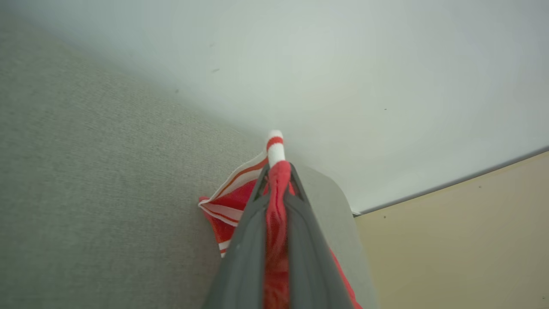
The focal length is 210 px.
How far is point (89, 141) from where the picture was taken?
0.171m

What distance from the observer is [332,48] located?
37.5cm

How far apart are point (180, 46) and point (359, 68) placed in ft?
1.114

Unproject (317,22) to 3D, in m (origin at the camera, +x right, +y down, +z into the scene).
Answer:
(0.068, -0.234, 0.335)

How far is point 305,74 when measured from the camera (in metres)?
0.413

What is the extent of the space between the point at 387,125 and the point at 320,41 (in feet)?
1.094

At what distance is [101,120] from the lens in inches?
7.33

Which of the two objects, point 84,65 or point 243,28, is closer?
point 84,65

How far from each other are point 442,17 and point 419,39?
45 millimetres

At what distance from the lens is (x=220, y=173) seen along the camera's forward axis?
28.1 centimetres

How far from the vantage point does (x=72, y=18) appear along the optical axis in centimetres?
27.8

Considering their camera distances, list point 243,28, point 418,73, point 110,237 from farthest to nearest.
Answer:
point 418,73
point 243,28
point 110,237

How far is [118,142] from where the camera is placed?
19.0 centimetres

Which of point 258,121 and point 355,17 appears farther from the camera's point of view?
point 258,121

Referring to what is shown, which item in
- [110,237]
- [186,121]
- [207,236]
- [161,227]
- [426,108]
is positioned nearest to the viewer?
[110,237]

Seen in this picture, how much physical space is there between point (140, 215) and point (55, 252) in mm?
59

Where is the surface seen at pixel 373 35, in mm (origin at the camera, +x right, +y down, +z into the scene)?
(175, -231, 364)

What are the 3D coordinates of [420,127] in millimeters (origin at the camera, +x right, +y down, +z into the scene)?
(416, -106, 588)

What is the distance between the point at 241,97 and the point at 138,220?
1.086 ft

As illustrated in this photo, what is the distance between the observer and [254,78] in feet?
1.340

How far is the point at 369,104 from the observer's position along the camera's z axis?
504 millimetres

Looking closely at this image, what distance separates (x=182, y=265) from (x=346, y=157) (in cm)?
60.2
